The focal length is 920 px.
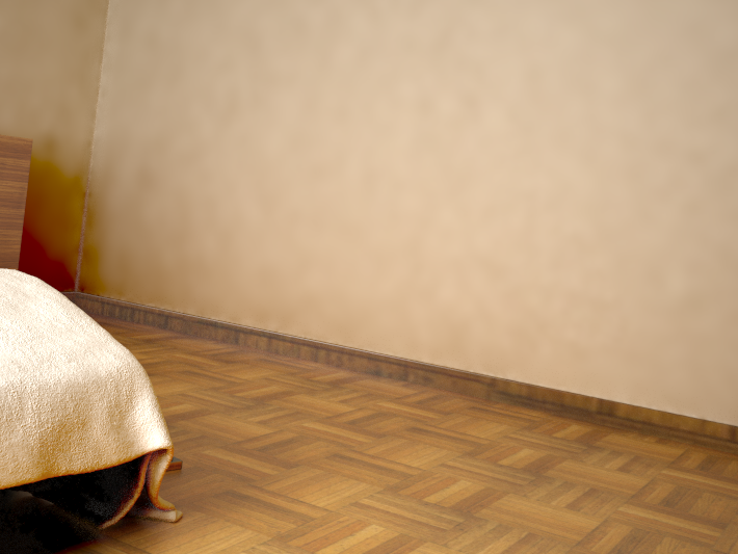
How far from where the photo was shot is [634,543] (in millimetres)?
2408

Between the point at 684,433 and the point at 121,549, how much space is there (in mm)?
2318

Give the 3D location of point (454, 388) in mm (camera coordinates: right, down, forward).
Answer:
(358, 461, 4017)

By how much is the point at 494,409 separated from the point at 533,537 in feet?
4.70

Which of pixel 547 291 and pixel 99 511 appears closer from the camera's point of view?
pixel 99 511

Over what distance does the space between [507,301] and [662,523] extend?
1.43 meters

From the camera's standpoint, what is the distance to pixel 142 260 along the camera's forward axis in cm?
489

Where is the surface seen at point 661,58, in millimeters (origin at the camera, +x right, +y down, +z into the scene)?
(1135, -845, 3557)

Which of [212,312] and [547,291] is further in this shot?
[212,312]

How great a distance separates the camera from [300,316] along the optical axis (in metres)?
4.40

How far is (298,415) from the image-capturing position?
130 inches

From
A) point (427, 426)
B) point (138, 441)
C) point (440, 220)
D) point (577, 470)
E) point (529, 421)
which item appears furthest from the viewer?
point (440, 220)

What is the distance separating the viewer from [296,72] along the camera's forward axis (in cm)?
438

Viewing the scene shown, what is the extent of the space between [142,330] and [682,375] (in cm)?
256

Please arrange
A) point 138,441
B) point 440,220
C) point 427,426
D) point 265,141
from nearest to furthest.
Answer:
1. point 138,441
2. point 427,426
3. point 440,220
4. point 265,141

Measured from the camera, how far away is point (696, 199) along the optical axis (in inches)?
139

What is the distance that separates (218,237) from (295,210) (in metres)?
0.48

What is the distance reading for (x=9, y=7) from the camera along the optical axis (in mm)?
4435

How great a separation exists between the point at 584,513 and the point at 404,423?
89 centimetres

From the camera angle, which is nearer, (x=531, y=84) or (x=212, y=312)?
(x=531, y=84)

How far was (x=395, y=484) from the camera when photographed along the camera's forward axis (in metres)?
2.63

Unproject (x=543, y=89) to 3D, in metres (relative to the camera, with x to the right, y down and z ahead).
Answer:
(0.72, -0.77, 3.79)

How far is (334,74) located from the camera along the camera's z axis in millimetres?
4282
